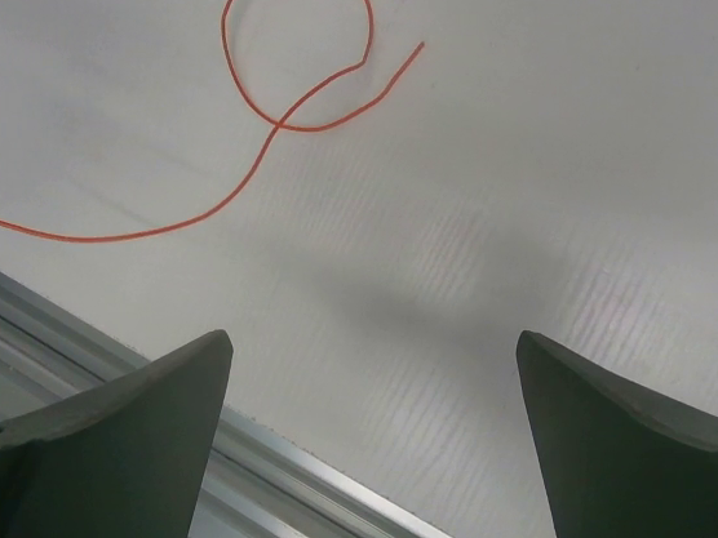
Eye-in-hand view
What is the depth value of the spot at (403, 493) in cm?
24.5 cm

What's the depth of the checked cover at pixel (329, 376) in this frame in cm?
I can't find the checked cover in this picture.

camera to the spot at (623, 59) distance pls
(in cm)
21.9 cm

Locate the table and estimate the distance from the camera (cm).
(580, 167), 22.3 cm

